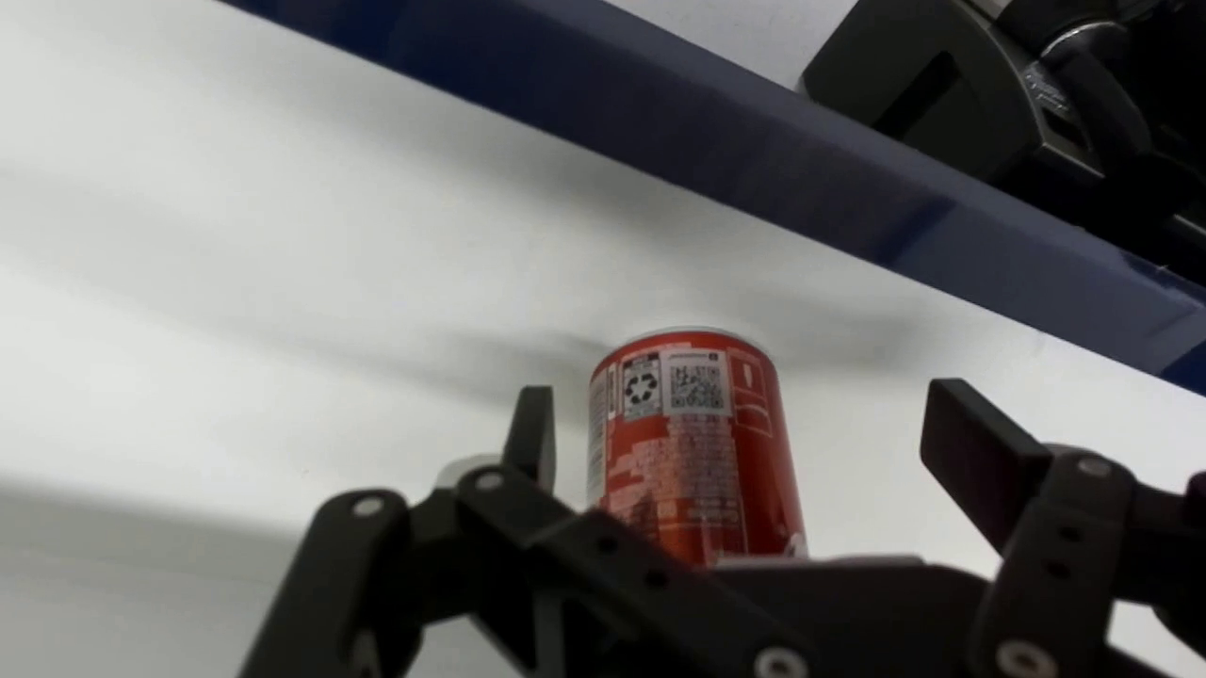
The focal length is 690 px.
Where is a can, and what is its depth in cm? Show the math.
Position in the image: (692, 442)
Opposite edges: (588, 460), (786, 436)
Size in the image = √((786 - 588)² + (460 - 436)²) = 199 px
Real size ≈ 5.6 cm
Distance = focal length × real size / size in the image = 690 × 5.6 / 199 = 19.4 cm
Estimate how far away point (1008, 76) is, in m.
0.549
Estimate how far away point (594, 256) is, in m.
0.178
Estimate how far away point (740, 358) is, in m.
0.197
